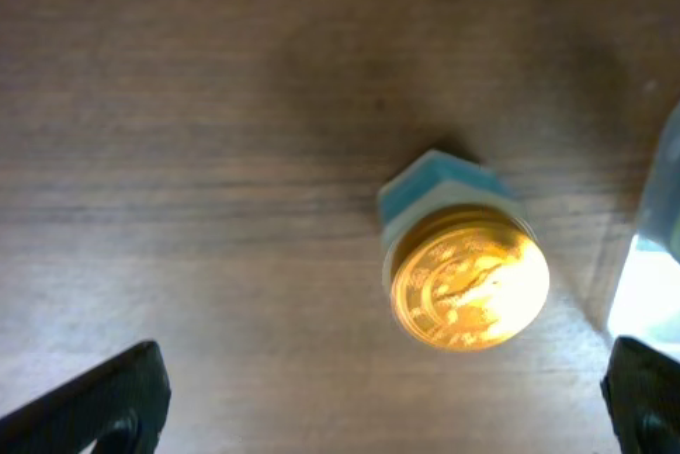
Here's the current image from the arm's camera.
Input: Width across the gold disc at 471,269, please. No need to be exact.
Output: approx. 4 cm
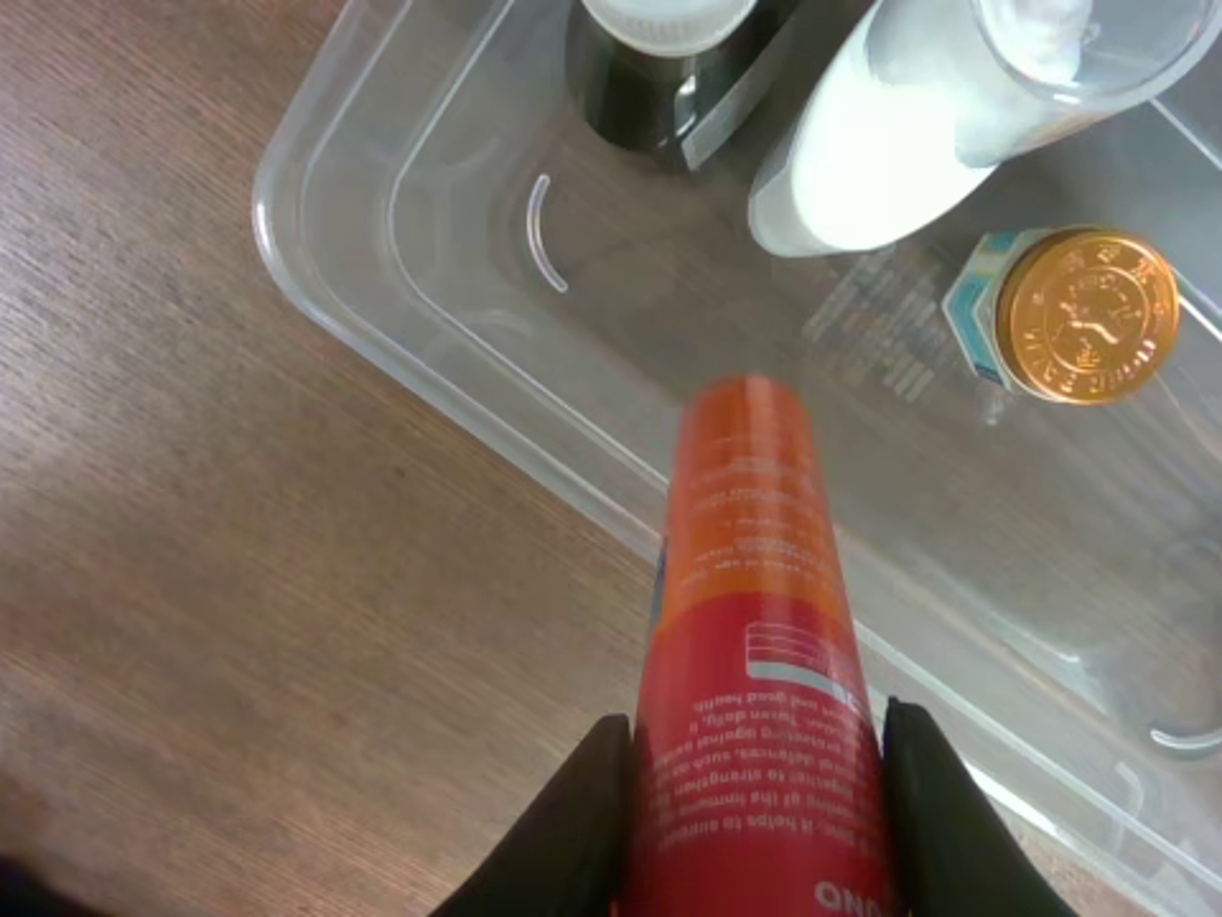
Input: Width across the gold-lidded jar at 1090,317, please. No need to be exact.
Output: approx. 4 cm
